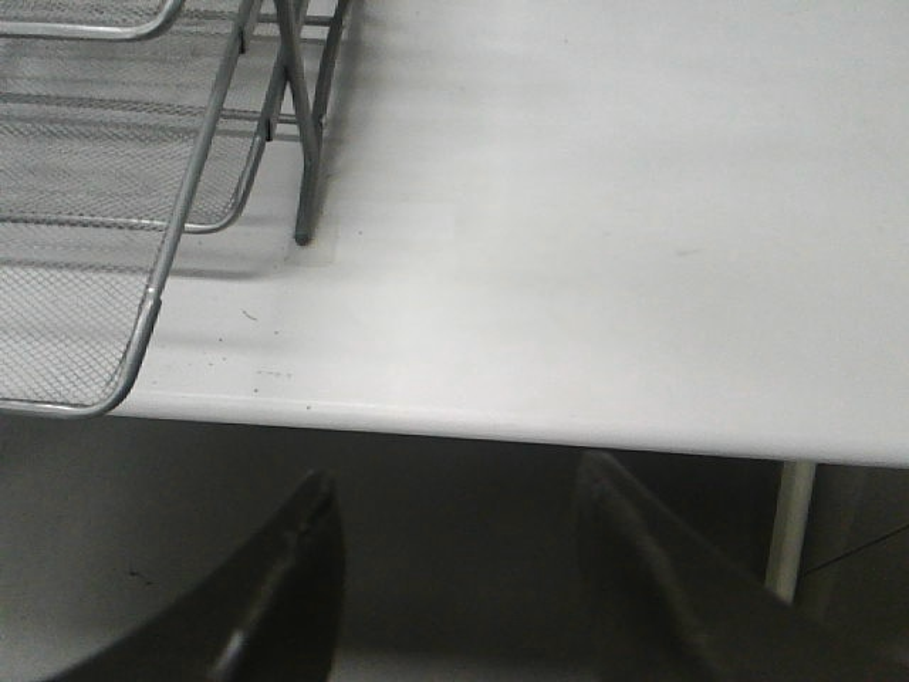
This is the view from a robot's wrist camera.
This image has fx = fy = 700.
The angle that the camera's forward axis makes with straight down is 28°.
